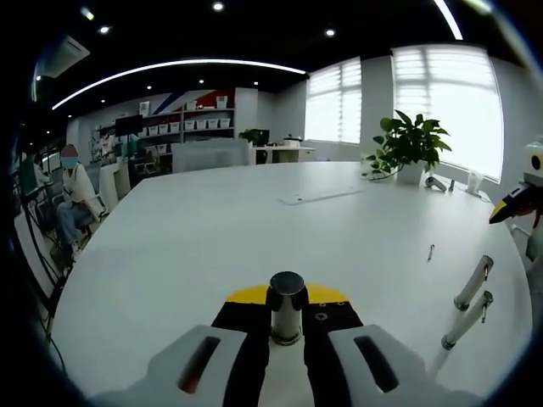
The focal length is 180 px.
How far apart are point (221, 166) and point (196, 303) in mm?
860

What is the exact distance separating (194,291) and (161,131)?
17.298ft

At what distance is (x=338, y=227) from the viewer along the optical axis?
300mm

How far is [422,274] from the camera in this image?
0.17 meters

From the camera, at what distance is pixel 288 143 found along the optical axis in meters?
3.69

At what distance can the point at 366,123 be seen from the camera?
8.327 ft

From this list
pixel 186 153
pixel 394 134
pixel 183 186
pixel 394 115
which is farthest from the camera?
pixel 394 115

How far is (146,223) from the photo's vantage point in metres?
0.28

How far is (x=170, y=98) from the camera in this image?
12.396 feet

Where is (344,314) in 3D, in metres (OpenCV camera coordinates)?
(0.028, 0.050, 0.070)

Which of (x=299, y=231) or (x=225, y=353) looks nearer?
(x=225, y=353)

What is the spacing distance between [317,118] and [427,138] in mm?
3484

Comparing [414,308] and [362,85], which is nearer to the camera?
[414,308]

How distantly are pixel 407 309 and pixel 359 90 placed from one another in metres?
3.48

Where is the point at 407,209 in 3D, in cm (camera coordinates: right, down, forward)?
(32.6, 0.8, 39.3)

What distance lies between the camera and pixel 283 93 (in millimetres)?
4584

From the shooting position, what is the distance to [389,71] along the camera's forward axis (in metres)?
1.84

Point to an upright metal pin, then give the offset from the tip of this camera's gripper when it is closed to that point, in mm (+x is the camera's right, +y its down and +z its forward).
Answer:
[286,309], offset (-2, 3, -19)
